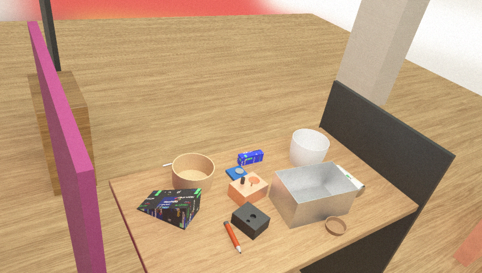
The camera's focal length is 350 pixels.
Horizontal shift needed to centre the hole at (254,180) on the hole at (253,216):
15.1cm
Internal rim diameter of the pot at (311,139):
13.9cm
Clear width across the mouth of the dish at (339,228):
6.4cm
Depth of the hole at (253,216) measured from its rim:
1.1cm
